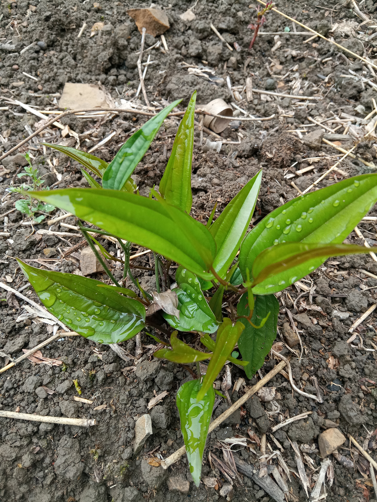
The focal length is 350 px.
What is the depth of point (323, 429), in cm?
25.1
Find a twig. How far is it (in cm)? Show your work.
Pixel: (228, 412)
Edge pixels: (163, 466), (285, 363)
Span in pixels = √((285 − 163)² + (466 − 363)²) = 160 px
True span ≈ 11.0 cm
Distance = focal length × true span ÷ span in pixels = 350 × 11.0 ÷ 160 = 24.1 cm
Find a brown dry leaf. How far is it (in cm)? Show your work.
Pixel: (41, 359)
Edge pixels: (22, 351), (62, 364)
Span in pixels = √((62 − 22)² + (364 − 351)²) = 42 px
True span ≈ 3.1 cm
Distance = focal length × true span ÷ span in pixels = 350 × 3.1 ÷ 42 = 25.8 cm
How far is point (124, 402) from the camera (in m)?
0.246
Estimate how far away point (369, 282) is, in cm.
30.1
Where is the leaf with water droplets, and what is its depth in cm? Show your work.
Pixel: (86, 305)
Edge pixels: (17, 261), (139, 330)
Span in pixels = √((139 − 17)² + (330 − 261)²) = 140 px
True span ≈ 8.7 cm
Distance = focal length × true span ÷ span in pixels = 350 × 8.7 ÷ 140 = 21.7 cm
